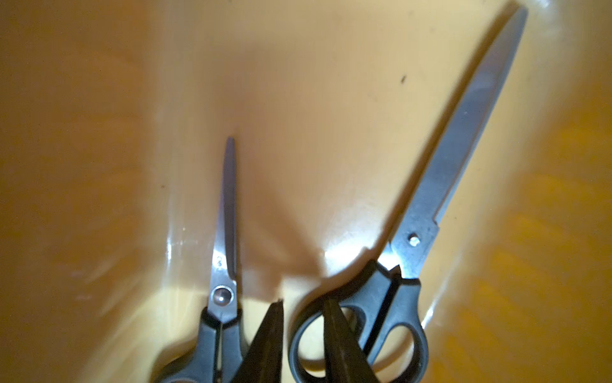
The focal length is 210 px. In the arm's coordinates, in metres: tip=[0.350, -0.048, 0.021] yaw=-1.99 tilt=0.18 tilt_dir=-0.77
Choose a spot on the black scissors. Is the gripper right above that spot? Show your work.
Black scissors: at (381, 293)
Spot straight below the gripper: (302, 296)
Offset right in the picture: about 0.035 m
Offset up in the picture: about 0.005 m
Picture right, in the arm's axes = (cos(yaw), sin(yaw)) = (cos(-1.99), sin(-1.99)) = (-0.407, -0.913)
Picture up, in the arm's axes = (-sin(yaw), cos(yaw)) = (0.913, -0.407)
Move = offset right * picture right + offset up * picture up = 0.035 * (-0.407, -0.913) + 0.005 * (0.913, -0.407) = (-0.010, -0.034) m
Target = tip + move = (0.350, -0.048) + (-0.010, -0.034) = (0.340, -0.082) m
Distance to move = sqrt((-0.010)^2 + (-0.034)^2) = 0.035 m
Lined up (within 0.02 m)? 0.035 >= 0.02, so no
